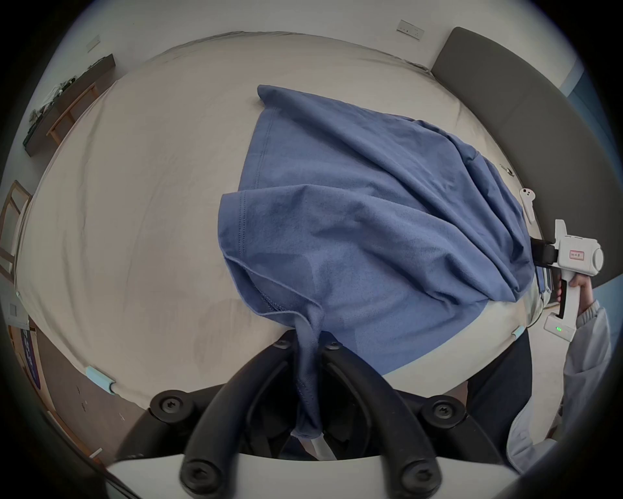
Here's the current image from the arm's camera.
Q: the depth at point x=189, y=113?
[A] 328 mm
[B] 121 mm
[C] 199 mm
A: C
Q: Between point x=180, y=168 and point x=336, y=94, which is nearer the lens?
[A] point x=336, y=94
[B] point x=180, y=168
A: B
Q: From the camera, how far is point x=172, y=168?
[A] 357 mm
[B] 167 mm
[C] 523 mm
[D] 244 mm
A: B
